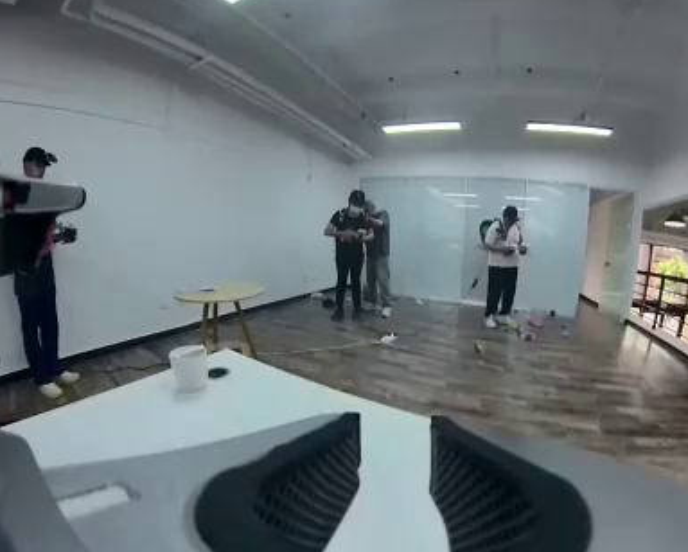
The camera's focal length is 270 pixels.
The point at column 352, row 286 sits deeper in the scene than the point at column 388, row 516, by 321 centimetres.
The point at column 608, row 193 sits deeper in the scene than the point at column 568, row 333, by 44 centimetres.
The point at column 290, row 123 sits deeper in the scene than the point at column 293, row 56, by 67 centimetres.
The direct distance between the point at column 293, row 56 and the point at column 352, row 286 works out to 297 centimetres.
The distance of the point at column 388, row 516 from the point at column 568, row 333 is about 360 centimetres.
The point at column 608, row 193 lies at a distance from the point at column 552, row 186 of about 110 centimetres.
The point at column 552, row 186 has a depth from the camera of 326 centimetres.
